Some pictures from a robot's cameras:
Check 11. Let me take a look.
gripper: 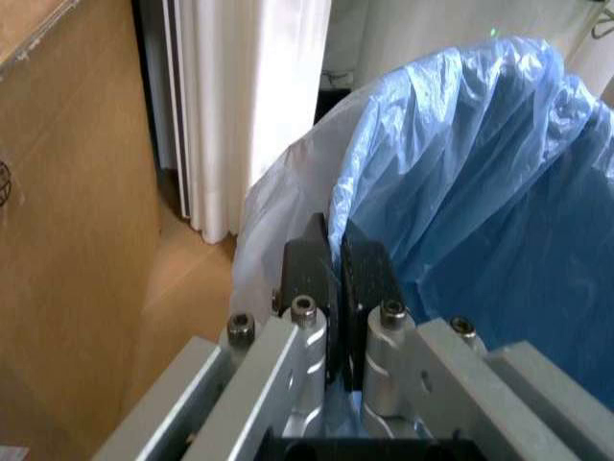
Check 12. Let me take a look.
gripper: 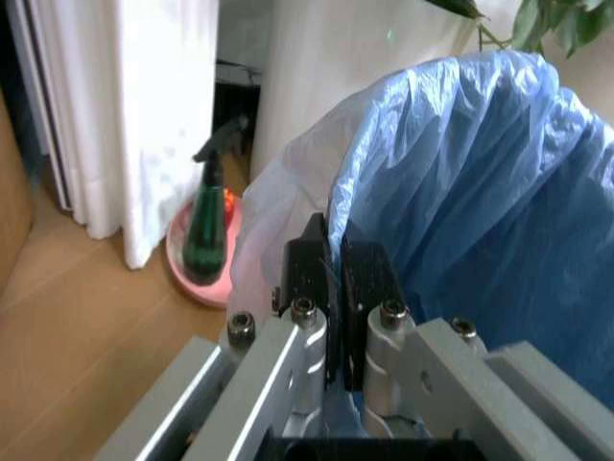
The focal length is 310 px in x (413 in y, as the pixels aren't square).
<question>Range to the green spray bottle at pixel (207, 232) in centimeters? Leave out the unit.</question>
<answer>51.6</answer>
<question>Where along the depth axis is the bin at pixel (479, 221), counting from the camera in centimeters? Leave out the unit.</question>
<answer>21.9</answer>
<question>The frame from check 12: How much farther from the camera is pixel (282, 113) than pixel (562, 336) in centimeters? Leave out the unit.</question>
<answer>38.2</answer>
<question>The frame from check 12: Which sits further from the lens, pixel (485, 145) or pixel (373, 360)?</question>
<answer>pixel (485, 145)</answer>
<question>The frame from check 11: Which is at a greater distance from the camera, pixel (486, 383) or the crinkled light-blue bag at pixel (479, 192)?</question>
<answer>crinkled light-blue bag at pixel (479, 192)</answer>
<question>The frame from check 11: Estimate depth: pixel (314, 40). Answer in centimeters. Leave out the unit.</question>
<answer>48.0</answer>
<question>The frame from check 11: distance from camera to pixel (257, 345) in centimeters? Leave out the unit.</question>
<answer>7.6</answer>
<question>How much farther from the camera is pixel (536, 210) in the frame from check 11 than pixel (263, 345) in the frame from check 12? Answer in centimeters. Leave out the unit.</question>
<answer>13.6</answer>
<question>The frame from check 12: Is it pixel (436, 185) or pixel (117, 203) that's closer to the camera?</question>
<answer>pixel (436, 185)</answer>
